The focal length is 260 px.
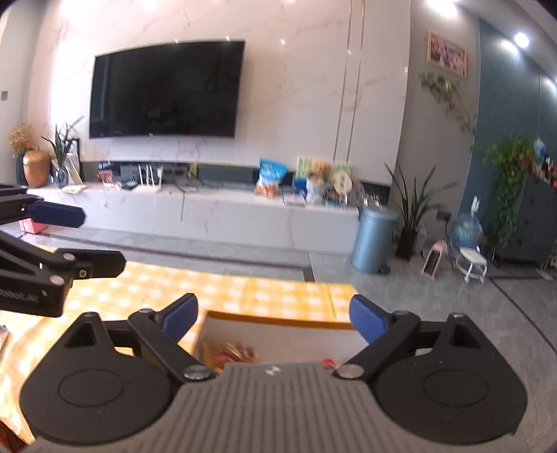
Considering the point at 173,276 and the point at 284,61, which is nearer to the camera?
the point at 173,276

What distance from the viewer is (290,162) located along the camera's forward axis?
1.76 meters

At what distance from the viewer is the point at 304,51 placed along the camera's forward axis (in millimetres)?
1443

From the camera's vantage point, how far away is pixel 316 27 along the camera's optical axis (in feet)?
4.46

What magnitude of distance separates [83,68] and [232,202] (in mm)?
1763

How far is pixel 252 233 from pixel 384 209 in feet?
2.76

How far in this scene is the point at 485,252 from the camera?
1.57 metres

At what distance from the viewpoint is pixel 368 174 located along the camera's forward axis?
1.78m

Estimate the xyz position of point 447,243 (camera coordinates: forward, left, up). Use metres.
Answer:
(1.947, -1.511, -0.074)

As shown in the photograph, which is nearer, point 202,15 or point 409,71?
point 202,15

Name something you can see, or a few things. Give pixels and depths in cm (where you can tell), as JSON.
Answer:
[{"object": "long white console", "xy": [209, 209], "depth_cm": 162.7}, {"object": "TV", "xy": [167, 91], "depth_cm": 145.3}, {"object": "blue bin", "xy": [374, 240], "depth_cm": 149.8}, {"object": "water jug", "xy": [467, 233]}, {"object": "small stool", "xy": [472, 261], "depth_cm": 149.6}]

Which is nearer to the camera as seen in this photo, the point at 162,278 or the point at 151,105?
the point at 162,278

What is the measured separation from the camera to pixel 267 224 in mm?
1671

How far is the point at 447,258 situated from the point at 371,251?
931mm

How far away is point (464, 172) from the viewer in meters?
1.74

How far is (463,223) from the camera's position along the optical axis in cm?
176.2

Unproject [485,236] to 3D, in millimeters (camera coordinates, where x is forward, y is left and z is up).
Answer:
(1785, -1865, -16)

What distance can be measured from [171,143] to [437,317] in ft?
6.69
